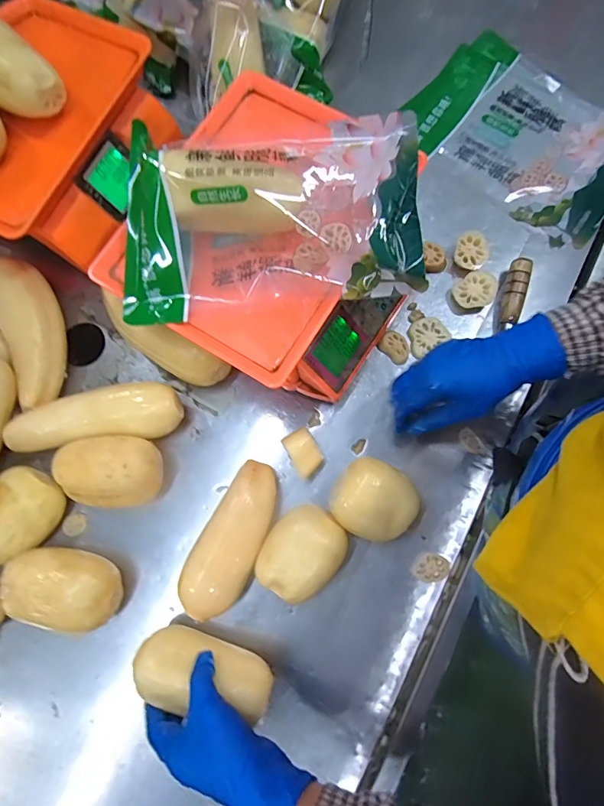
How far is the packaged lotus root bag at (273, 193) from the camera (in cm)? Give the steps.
Edges: (127, 218), (419, 218)
Real size ≈ 27.9 cm
Apparent size = 419 - 127 = 292 px
Focal length ≈ 440 px
Depth = focal length * real size / apparent size = 440 * 27.9 / 292 = 42.0 cm
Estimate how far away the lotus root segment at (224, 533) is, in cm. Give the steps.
Edges: (270, 466), (192, 619)
Real size ≈ 18.9 cm
Apparent size = sqrt((270 - 192)^2 + (619 - 466)^2) = 172 px
Depth = focal length * real size / apparent size = 440 * 18.9 / 172 = 48.3 cm
